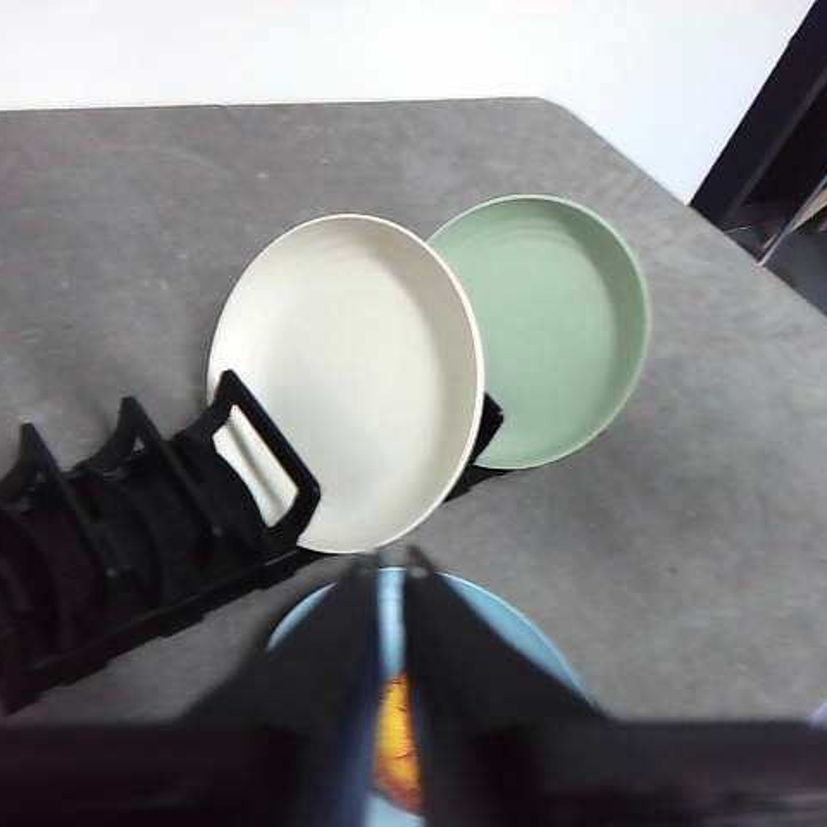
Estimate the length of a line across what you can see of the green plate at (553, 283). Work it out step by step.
True span: about 18.7 cm
Edge pixels: (522, 194), (578, 449)
Span in the image = sqrt((578 - 522)^2 + (449 - 194)^2) = 261 px
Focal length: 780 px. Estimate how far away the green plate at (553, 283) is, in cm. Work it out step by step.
Depth = focal length * true span / span in the image = 780 * 18.7 / 261 = 55.9 cm
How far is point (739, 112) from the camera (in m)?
1.485
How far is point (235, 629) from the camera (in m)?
0.452
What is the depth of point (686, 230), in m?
0.994
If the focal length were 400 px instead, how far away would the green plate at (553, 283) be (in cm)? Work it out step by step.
Depth = focal length * true span / span in the image = 400 * 18.7 / 261 = 28.7 cm
